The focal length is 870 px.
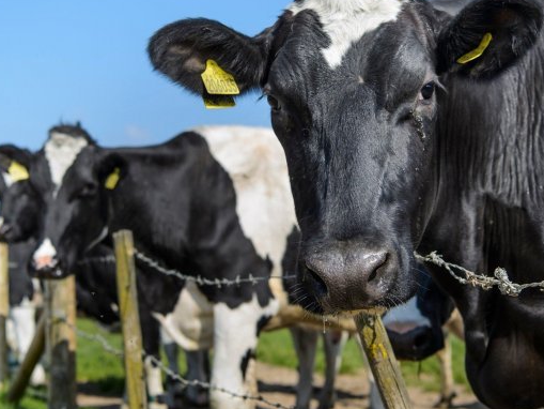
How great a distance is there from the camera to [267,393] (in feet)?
34.8

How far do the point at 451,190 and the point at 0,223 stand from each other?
23.5ft

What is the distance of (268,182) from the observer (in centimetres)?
701

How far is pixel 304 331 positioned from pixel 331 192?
6.20m

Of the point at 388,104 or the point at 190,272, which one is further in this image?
the point at 190,272

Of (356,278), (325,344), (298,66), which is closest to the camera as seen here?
(356,278)

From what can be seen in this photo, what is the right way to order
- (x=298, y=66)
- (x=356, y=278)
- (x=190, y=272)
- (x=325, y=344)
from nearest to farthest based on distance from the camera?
(x=356, y=278) < (x=298, y=66) < (x=190, y=272) < (x=325, y=344)

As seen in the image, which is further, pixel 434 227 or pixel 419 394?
pixel 419 394

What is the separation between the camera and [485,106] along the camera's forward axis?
10.9 ft

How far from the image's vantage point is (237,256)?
21.9 ft

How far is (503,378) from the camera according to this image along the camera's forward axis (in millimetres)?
3266

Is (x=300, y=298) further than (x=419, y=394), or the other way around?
(x=419, y=394)

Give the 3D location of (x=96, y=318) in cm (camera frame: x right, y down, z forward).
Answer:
(-202, 131, 1004)

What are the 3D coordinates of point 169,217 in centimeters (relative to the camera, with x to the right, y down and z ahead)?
(-83, 11, 704)

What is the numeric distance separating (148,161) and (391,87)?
15.6ft

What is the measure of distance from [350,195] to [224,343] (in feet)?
12.8

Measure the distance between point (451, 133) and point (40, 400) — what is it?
658 centimetres

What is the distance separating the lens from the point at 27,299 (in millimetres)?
12214

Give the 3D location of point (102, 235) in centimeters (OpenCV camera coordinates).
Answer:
(-144, 26, 738)

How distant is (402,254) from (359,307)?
237 mm

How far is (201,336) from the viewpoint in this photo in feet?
23.7

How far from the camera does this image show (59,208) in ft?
23.4

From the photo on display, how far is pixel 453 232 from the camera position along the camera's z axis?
3319 mm
